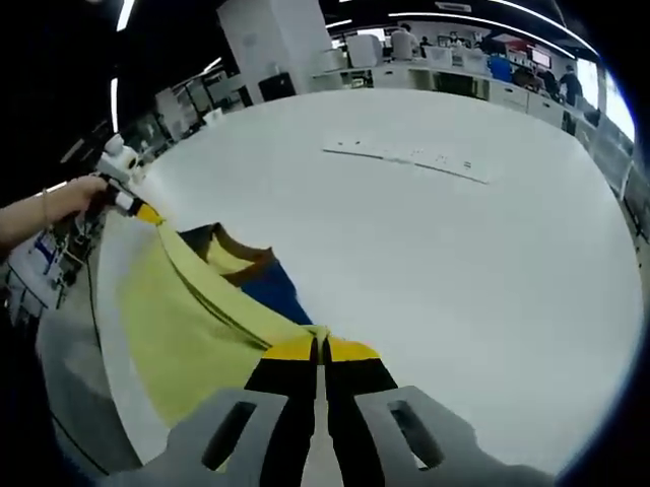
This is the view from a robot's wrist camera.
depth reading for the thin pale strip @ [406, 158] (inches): 11.6
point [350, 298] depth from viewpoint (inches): 7.0
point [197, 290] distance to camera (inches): 8.0
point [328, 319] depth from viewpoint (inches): 6.7
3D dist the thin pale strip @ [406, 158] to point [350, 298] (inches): 9.4
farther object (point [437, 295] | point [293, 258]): point [293, 258]
